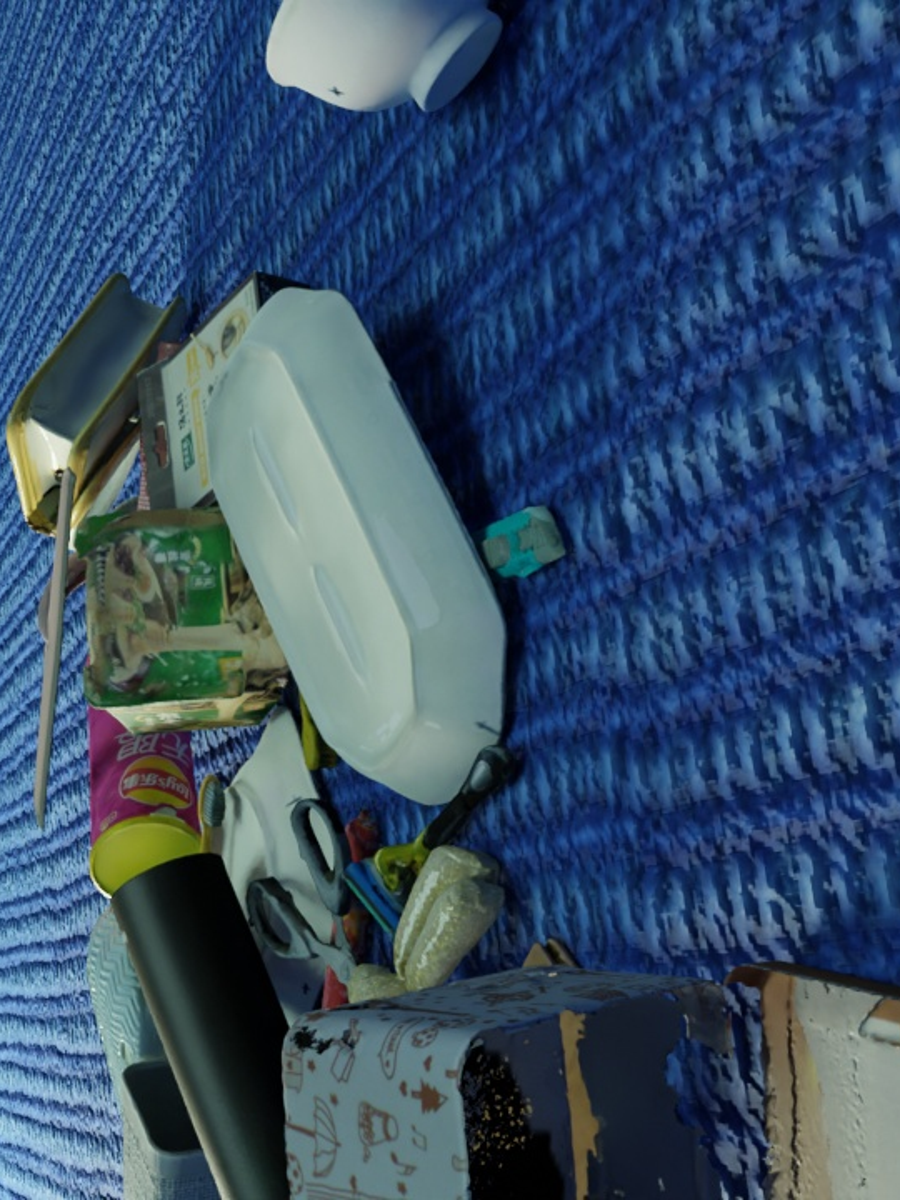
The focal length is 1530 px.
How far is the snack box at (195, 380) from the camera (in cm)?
88.7
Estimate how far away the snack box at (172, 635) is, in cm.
88.1
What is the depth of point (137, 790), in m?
0.969
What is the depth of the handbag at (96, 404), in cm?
106.5
